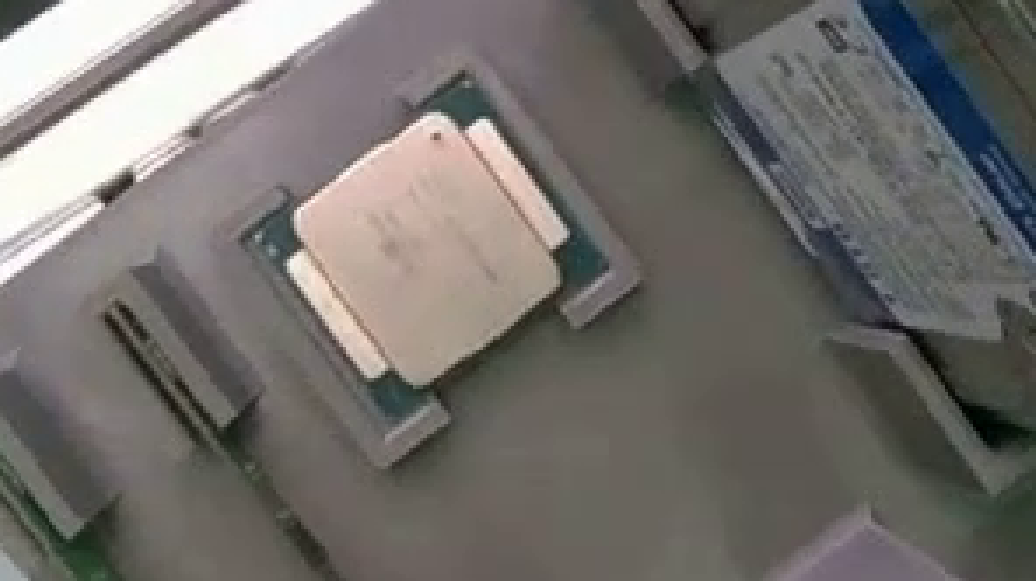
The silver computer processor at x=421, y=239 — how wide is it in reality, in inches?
1.5 inches.
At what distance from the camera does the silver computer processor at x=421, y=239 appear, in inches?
10.5 inches.
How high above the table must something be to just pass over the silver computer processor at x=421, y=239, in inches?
0.9 inches.
